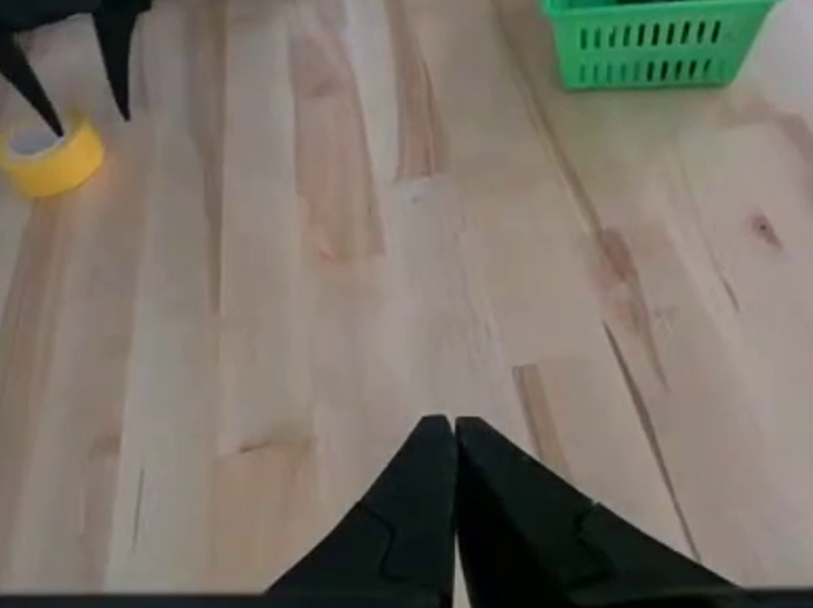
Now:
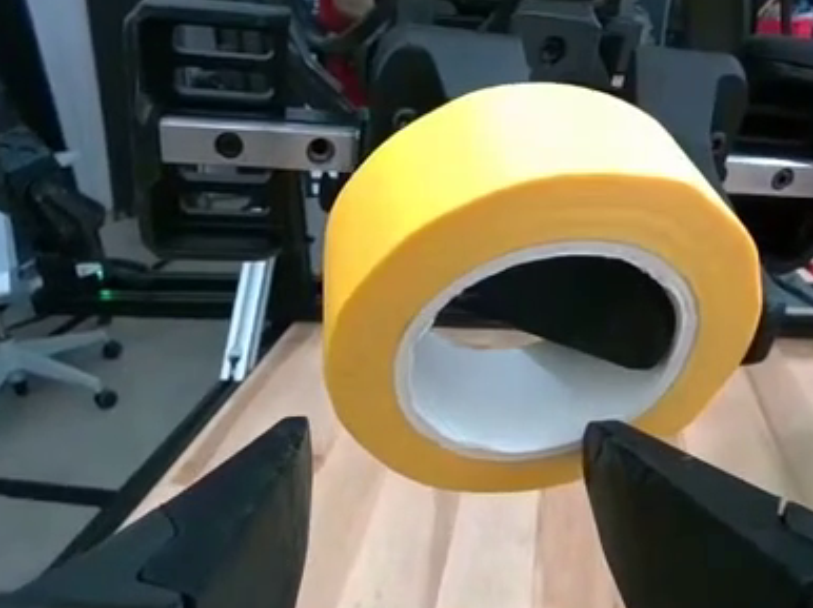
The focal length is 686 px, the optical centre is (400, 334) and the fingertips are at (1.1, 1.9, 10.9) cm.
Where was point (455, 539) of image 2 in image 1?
[226, 198]
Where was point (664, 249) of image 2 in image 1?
out of view
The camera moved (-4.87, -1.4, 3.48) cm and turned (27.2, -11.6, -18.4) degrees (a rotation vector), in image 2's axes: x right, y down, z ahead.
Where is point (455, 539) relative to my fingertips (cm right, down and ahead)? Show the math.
Match in image 1: (226, 198)
Lens distortion: small
With the camera's turn undone = (226, 198) rotated by (-27.2, 11.6, 18.4) degrees = (366, 500)
Disparity in x = 366 - 455 = -89 px
Pixels from centre = 366 - 400 = -34 px
Depth = (focal length * move right - pixels from centre * move ahead) / disparity = (686 * (-4.87) - (-34) * 3.48) / (-89) = (-3340.82 - (-118.32)) / (-89) = -3222.5 / (-89) = 36.2 cm
Right of the camera = (x - centre x) * depth / focal length = (455 - 400) * 36.2 / 686 = 2.9 cm
Down from the camera = (y - centre y) * depth / focal length = (539 - 334) * 36.2 / 686 = 10.8 cm
Offset = (right, down, depth) - fingertips = (2.9, 10.8, 36.2) - (1.1, 1.9, 10.9) = (1.8, 8.9, 25.3) cm
Between the fingers? no
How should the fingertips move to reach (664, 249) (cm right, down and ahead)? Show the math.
Match in image 1: out of view, so can't triangulate
Estimated depth ≈ 9.2 cm
Right of the camera = (x - centre x) * depth / focal length = (664 - 400) * 9.2 / 686 = 3.5 cm
Down from the camera = (y - centre y) * depth / focal length = (249 - 334) * 9.2 / 686 = -1.1 cm
Offset = (right, down, depth) - fingertips = (3.5, -1.1, 9.2) - (1.1, 1.9, 10.9) = (2.4, -3.0, -1.7) cm
Between the fingers? no
